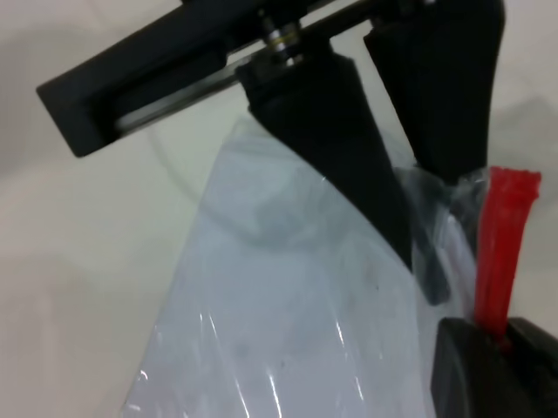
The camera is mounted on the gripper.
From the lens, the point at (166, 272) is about 29.8 centimetres away.
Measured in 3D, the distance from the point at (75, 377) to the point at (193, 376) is 7.2 centimetres.
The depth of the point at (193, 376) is 27.6 centimetres.
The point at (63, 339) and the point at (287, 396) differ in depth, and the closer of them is the point at (287, 396).
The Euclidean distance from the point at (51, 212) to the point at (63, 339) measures 8.1 centimetres.
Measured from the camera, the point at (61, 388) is 29.7 centimetres away.
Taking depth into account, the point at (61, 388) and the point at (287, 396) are 13.1 centimetres apart.
